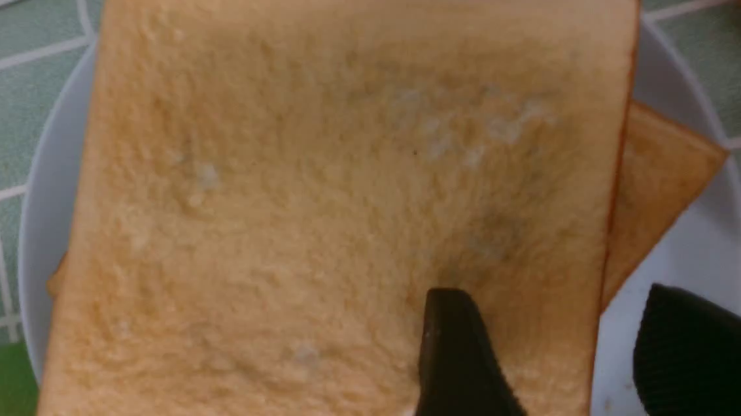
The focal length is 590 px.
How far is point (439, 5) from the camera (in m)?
0.131
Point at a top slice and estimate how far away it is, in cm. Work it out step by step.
Pixel: (329, 175)
Edges: (79, 186), (609, 211)
Size in pixels = √((609 - 79)² + (211 - 186)²) = 531 px
True size ≈ 11.5 cm
Depth = focal length × true size / size in pixels = 590 × 11.5 / 531 = 12.8 cm
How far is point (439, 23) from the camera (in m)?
0.131
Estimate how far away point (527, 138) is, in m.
0.129
